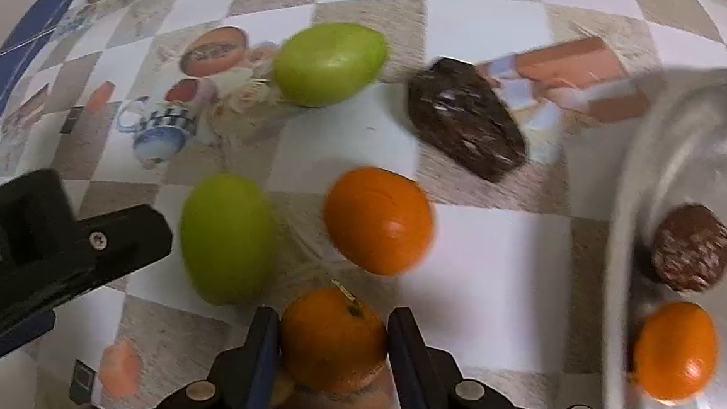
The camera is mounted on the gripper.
If the little yellow-green fruit @ x=228, y=220 is to end up where the small orange @ x=378, y=217 is now, must it go right or left in the camera view? Return JSON.
Answer:
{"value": "right"}
If the photo is flipped horizontally, on which side of the small orange @ x=378, y=217 would the little yellow-green fruit @ x=228, y=220 appear: left or right? Return JSON.
Answer:
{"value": "right"}
